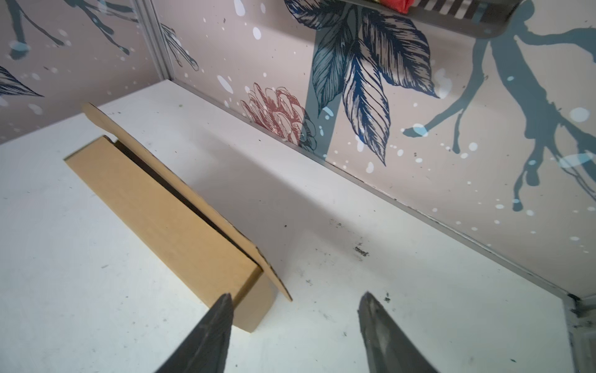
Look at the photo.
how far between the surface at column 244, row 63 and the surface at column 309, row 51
~20.1 cm
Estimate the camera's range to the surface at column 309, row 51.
~43.8 cm
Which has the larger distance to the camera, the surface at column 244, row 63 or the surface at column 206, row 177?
The surface at column 244, row 63
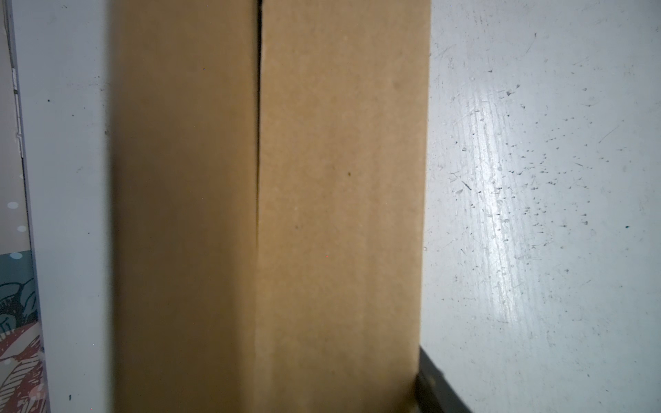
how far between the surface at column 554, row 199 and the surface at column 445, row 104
~12.5 cm
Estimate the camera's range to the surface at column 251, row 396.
~6.6 cm
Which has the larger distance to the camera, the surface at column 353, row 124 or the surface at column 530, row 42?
The surface at column 530, row 42
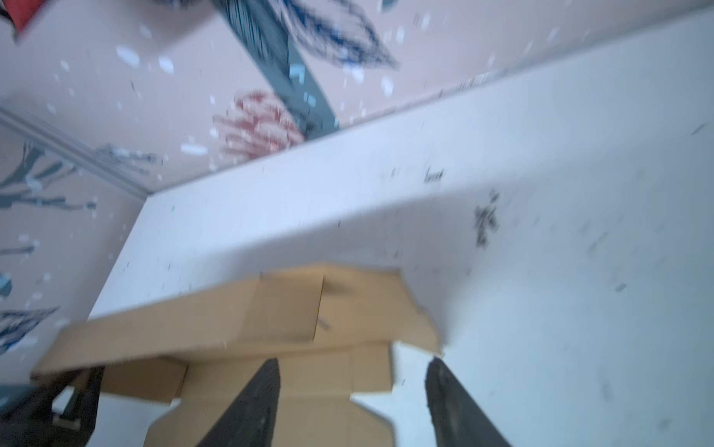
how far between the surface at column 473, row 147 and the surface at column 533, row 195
~9.9 cm
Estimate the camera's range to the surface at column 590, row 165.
~28.6 cm
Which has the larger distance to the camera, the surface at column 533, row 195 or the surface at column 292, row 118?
The surface at column 292, row 118
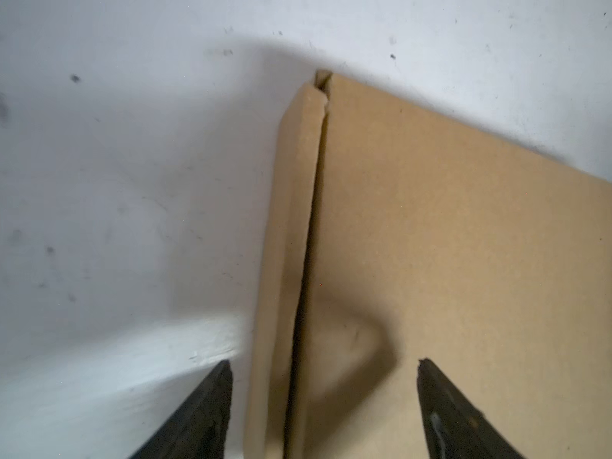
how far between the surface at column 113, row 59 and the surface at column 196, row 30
~3.7 cm
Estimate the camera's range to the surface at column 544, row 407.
~14.5 cm
